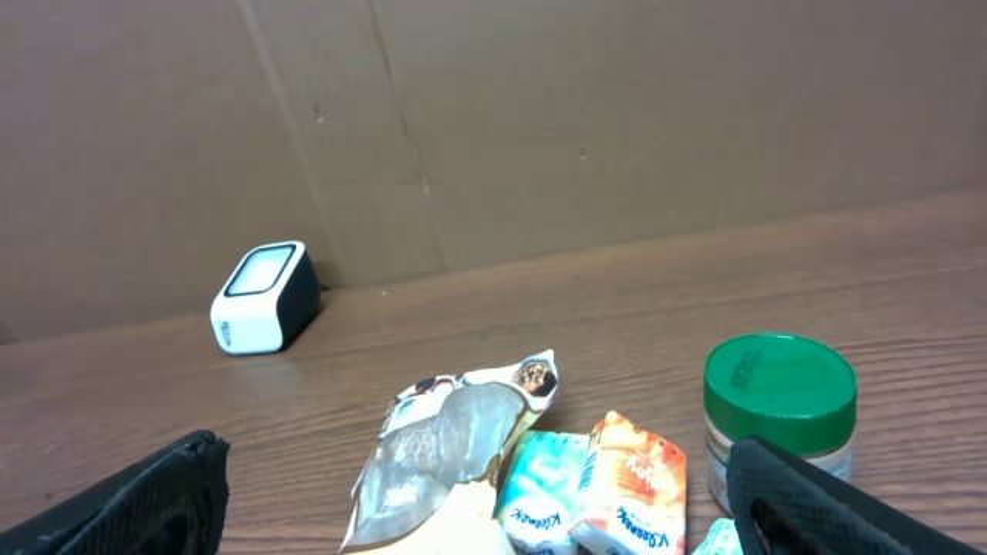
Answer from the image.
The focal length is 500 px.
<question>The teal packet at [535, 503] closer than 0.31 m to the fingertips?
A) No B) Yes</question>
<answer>B</answer>
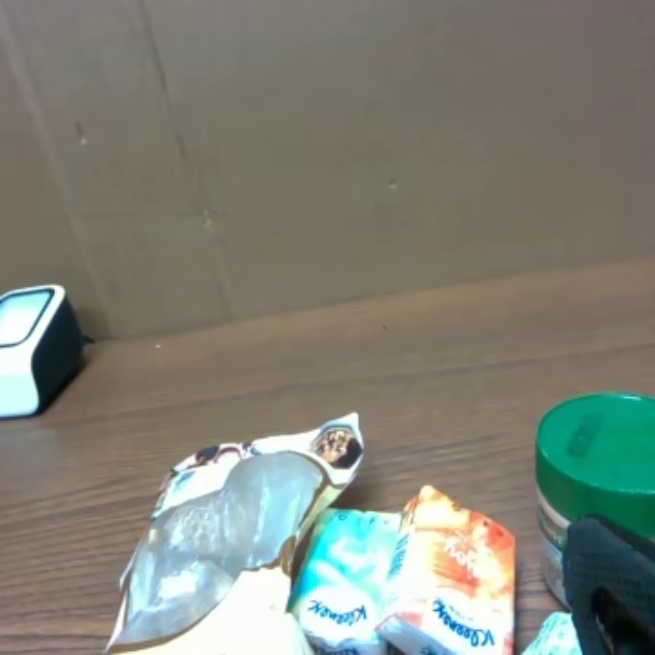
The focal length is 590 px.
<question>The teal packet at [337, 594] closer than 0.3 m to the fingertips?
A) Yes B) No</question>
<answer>A</answer>
